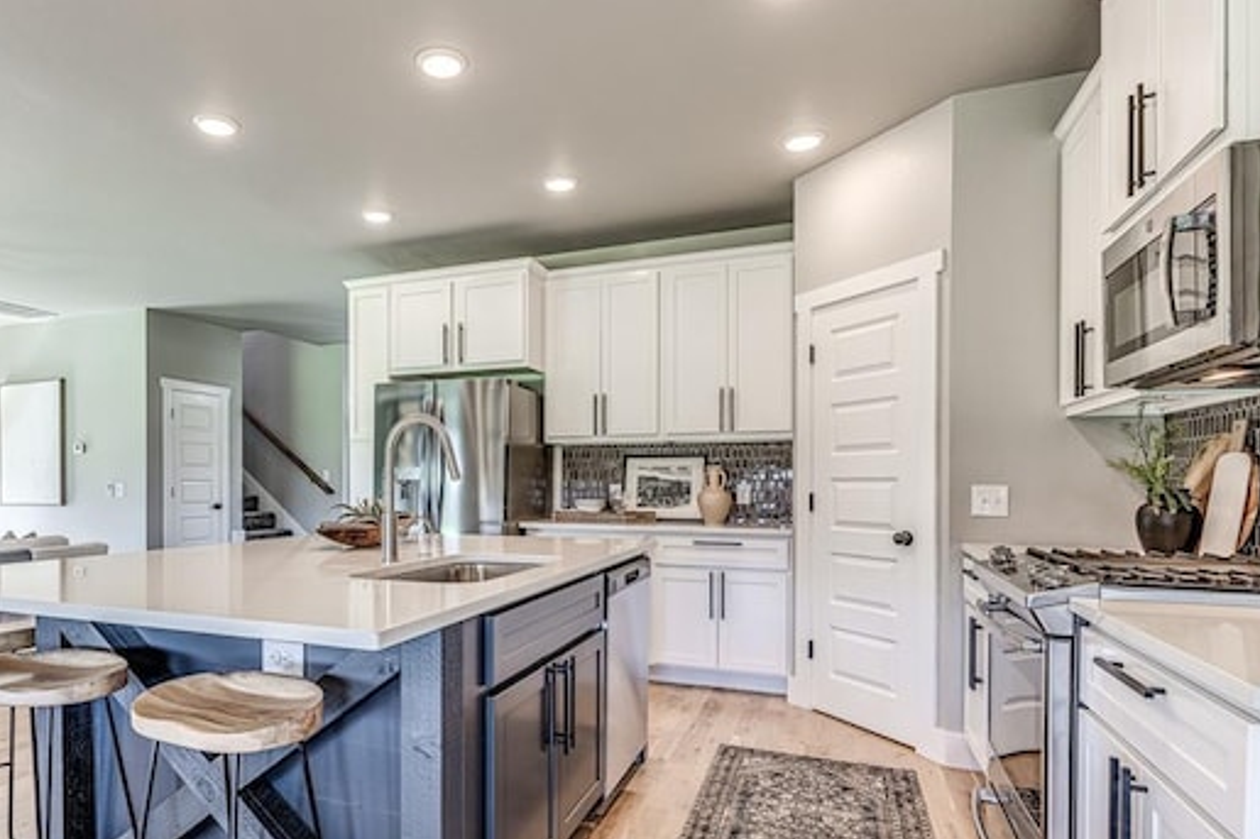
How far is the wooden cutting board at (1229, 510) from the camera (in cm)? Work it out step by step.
Edges: (1238, 451), (1215, 556)
Actual size ≈ 31.3 cm
Size in pixels = sqrt((1238 - 1215)^2 + (556 - 451)^2) = 107 px
Focal length ≈ 760 px
Depth = focal length * actual size / size in pixels = 760 * 31.3 / 107 = 222.3 cm
